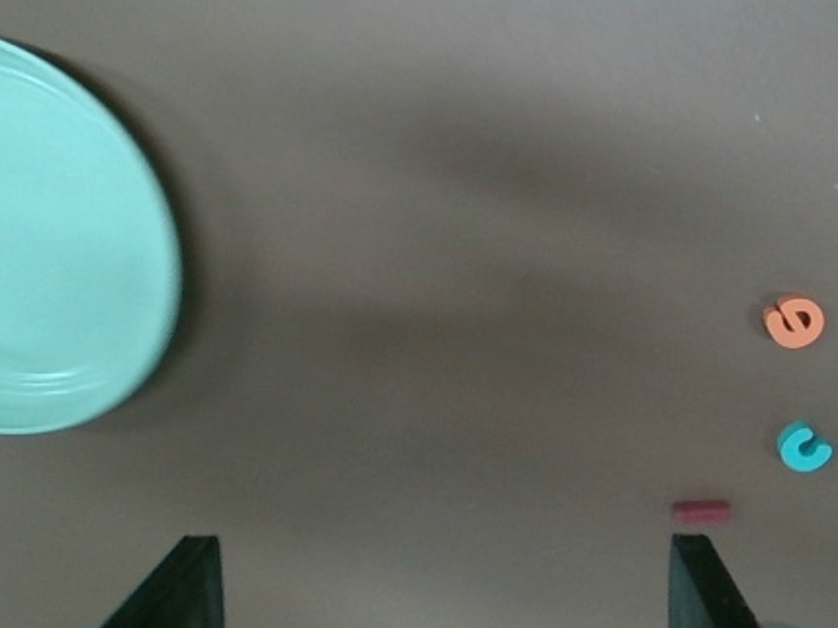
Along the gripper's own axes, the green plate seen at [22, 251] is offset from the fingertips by 221mm left, 51mm up and 208mm forward.
